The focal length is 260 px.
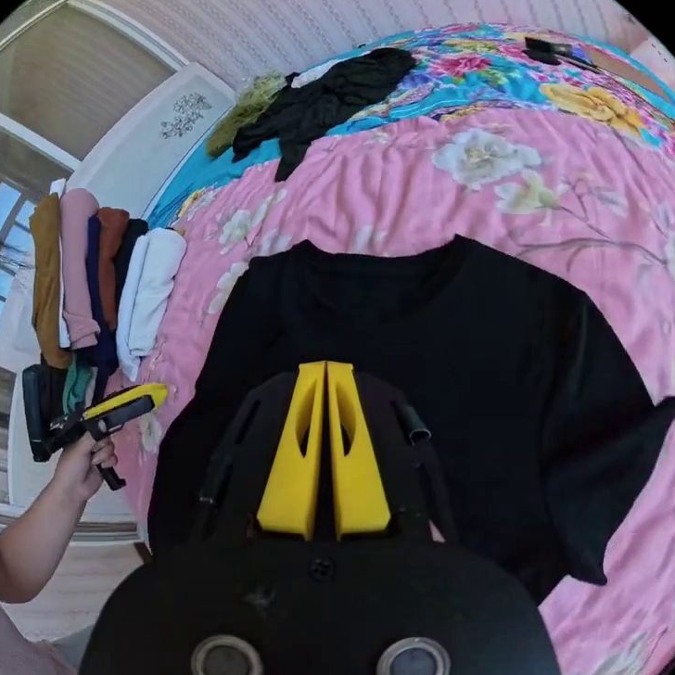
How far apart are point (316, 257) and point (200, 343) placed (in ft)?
0.701

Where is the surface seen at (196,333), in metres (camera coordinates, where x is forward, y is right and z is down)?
(0.363, -0.217, -0.010)

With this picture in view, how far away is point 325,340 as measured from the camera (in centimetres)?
24.0

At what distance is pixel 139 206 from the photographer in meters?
0.892

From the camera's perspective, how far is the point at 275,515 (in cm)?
5.4

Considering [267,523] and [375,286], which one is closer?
[267,523]

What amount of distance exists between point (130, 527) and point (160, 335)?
159.3 centimetres

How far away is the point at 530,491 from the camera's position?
0.388 ft

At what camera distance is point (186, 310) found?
404mm

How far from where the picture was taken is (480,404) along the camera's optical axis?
0.514 ft

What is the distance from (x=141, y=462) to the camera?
1.089 feet

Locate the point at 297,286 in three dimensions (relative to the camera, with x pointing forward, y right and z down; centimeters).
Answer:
(27.8, -4.3, -5.7)

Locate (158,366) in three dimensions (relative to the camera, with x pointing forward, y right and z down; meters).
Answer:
(0.383, -0.312, 0.045)

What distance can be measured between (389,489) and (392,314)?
0.168 metres

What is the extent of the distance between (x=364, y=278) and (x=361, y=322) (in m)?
0.045

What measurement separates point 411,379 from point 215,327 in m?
0.258

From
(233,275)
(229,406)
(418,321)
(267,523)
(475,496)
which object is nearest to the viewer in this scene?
(267,523)

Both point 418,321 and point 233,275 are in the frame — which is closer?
point 418,321

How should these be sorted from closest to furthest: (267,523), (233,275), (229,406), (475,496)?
(267,523)
(475,496)
(229,406)
(233,275)

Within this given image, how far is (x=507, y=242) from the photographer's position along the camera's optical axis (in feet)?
0.614

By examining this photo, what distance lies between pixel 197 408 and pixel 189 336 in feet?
0.451

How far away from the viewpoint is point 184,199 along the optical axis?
30.59 inches

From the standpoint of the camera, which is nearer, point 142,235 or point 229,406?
point 229,406
